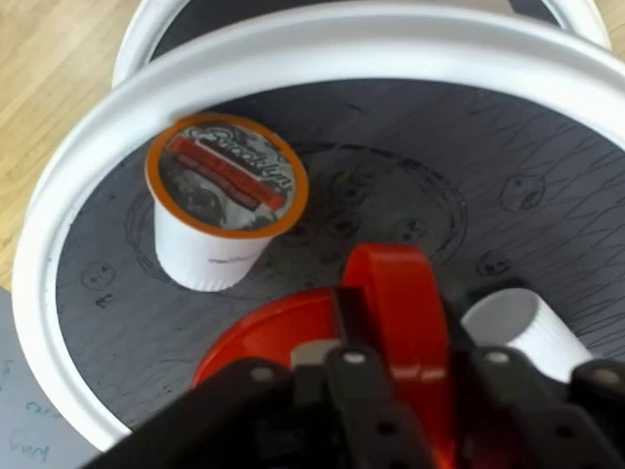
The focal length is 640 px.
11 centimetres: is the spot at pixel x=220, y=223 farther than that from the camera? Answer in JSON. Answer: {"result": true}
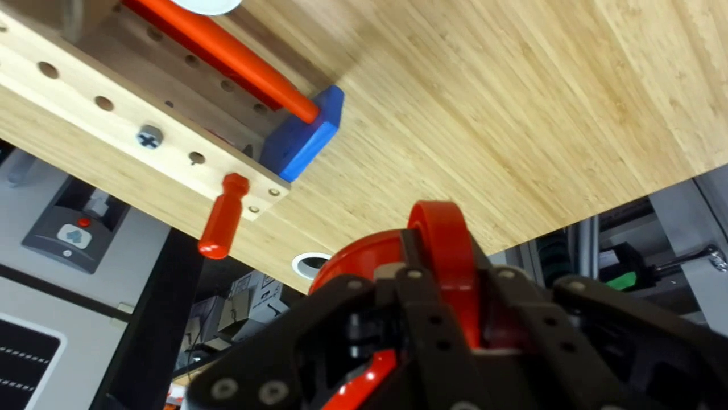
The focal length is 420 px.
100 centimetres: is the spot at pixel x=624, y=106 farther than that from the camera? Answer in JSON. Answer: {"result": false}
